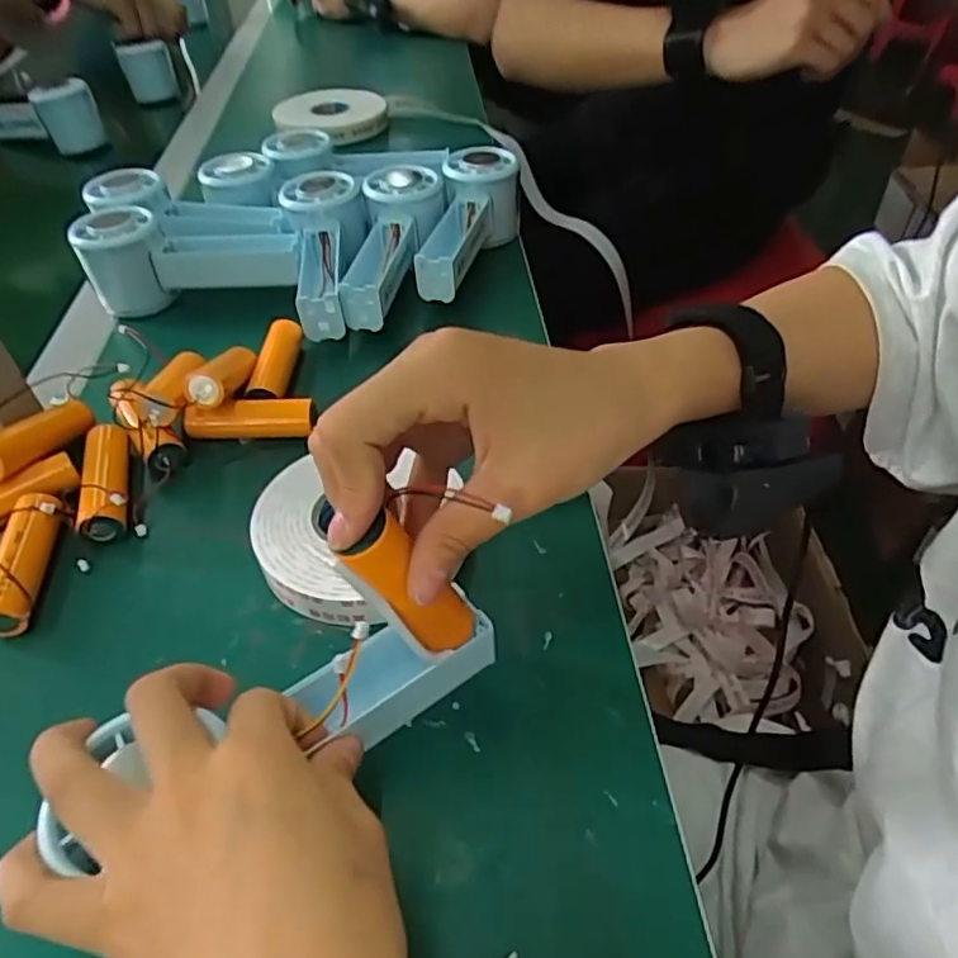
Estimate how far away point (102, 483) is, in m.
0.366
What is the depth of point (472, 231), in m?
0.495
